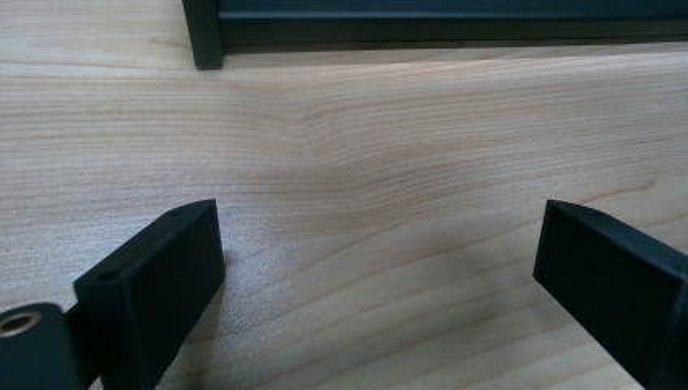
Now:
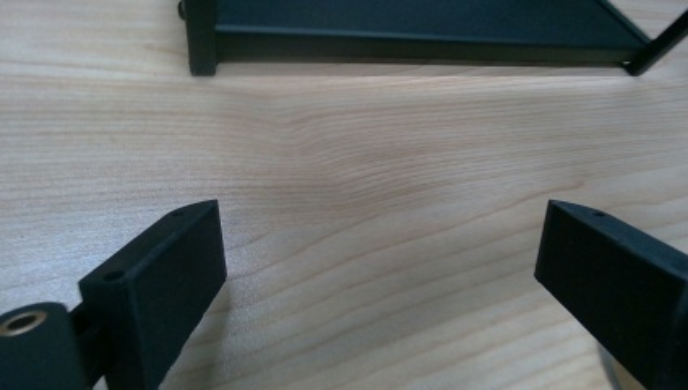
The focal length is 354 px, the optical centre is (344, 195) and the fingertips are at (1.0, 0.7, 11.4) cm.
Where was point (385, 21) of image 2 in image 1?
[411, 1]
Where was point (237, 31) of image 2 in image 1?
[244, 19]
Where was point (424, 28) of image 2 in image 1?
[457, 6]
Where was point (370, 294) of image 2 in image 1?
[384, 318]
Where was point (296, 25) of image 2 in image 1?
[308, 9]
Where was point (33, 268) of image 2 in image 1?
[15, 286]
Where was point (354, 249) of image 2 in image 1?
[370, 264]
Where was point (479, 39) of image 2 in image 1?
[523, 16]
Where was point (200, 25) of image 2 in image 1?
[201, 13]
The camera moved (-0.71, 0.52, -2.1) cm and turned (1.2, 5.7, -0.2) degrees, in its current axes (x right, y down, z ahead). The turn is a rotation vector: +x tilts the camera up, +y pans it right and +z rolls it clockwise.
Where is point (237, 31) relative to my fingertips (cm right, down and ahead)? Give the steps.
Match in image 1: (244, 19)
Lens distortion: small
Corrected for the turn = (244, 19) rotated by (-1.2, -5.7, 0.2) degrees = (207, 22)
Disparity in x = 207 - 237 = -30 px
Pixels from centre = 207 - 344 = -137 px
Depth = (focal length · move right - pixels from centre · move ahead) / disparity = (354 · (-0.71) - (-137) · (-2.1)) / (-30) = (-251.34 - 287.7) / (-30) = -539.04 / (-30) = 18.0 cm
Right of the camera = (x - centre x) · depth / focal length = (237 - 344) · 18.0 / 354 = -5.4 cm
Down from the camera = (y - centre y) · depth / focal length = (31 - 195) · 18.0 / 354 = -8.3 cm
From the fingertips = (right, down, depth) - fingertips = (-5.4, -8.3, 18.0) - (1.0, 0.7, 11.4) = (-6.4, -9.0, 6.6) cm
Would the fingertips close on that exact spot? no
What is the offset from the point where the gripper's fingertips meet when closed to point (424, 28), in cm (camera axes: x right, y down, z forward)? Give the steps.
Match in image 1: (457, 6)
Lens distortion: small
Corrected for the turn = (457, 6) rotated by (-1.2, -5.7, 0.2) degrees = (419, 20)
Disparity in y = 20 - 28 = -8 px, too small to triangulate
Estimated depth ≈ 22.1 cm
Right of the camera = (x - centre x) · depth / focal length = (424 - 344) · 22.1 / 354 = 5.0 cm
Down from the camera = (y - centre y) · depth / focal length = (28 - 195) · 22.1 / 354 = -10.4 cm
From the fingertips = (right, down, depth) - fingertips = (5.0, -10.4, 22.1) - (1.0, 0.7, 11.4) = (4.0, -11.1, 10.7) cm
Would the fingertips close on that exact spot? no
